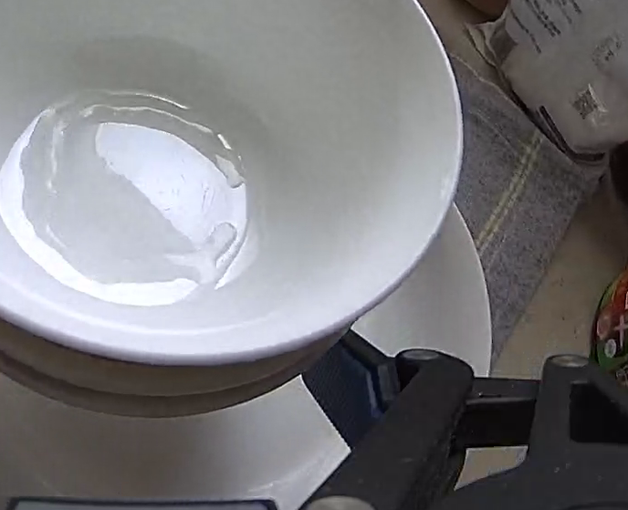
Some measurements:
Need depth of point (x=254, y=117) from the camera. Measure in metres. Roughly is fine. Somewhere near 0.14 metres.
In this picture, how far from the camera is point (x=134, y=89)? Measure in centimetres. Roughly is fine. Around 14 centimetres.
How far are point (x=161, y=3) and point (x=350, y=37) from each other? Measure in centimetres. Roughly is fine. Approximately 4 centimetres.
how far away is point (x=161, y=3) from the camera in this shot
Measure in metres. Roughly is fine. I'd say 0.14 metres.
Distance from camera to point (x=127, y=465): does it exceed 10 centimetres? Yes.
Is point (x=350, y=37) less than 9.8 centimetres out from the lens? No.
